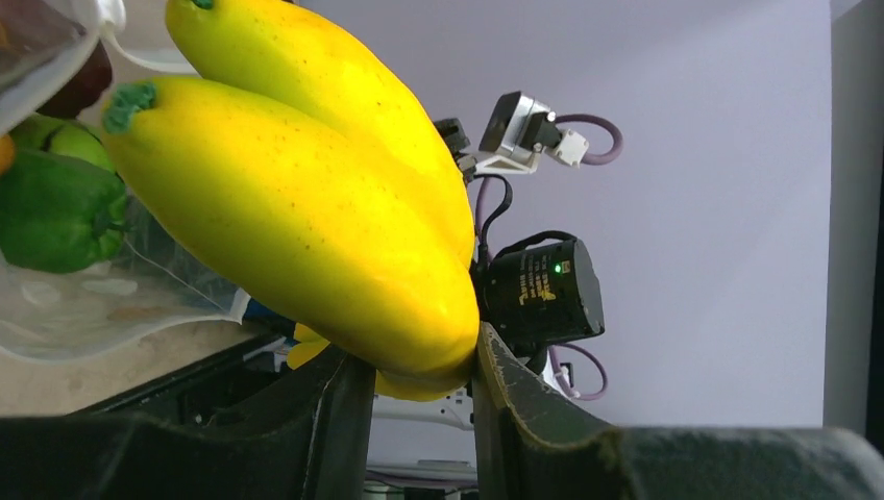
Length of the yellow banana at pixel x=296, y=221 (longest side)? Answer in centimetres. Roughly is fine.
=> 8
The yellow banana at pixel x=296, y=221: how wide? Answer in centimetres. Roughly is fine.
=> 3
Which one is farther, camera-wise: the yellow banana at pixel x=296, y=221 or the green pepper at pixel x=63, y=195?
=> green pepper
